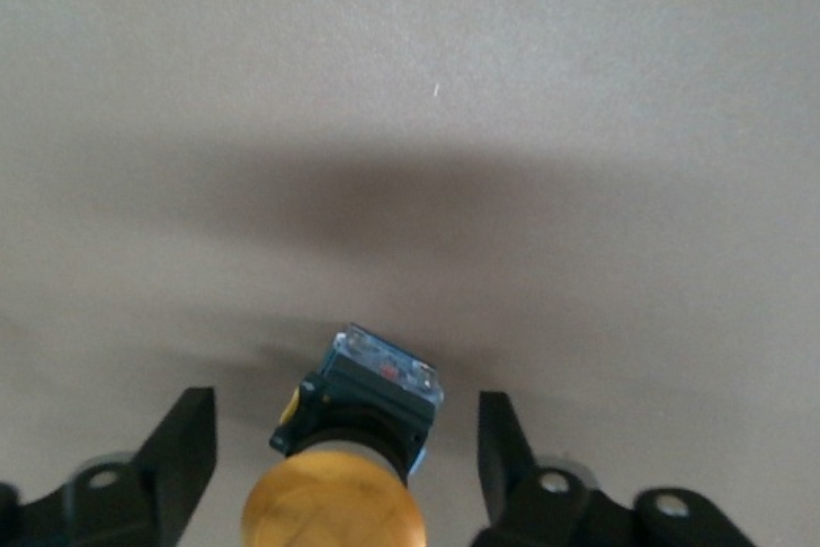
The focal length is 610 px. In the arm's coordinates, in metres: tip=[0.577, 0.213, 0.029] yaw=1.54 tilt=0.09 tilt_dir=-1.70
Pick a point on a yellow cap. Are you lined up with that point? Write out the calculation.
Yellow cap: pixel (326, 510)
Going straight down, the gripper lands at: (351, 419)
Error right in the picture ≈ 0.003 m
Error up in the picture ≈ 0.004 m
Picture right, in the arm's axes = (cos(yaw), sin(yaw)) = (cos(1.54), sin(1.54)) = (0.031, 1.000)
Picture up, in the arm's axes = (-sin(yaw), cos(yaw)) = (-1.000, 0.031)
Move = error right * picture right + error up * picture up = 0.003 * (0.031, 1.000) + 0.004 * (-1.000, 0.031) = (-0.004, 0.003) m
Goal = tip + move = (0.577, 0.213) + (-0.004, 0.003) = (0.573, 0.216) m
Length of the move = sqrt((-0.004)^2 + 0.003^2) = 0.005 m
Lined up (within 0.02 m)? 0.005 < 0.02, so yes
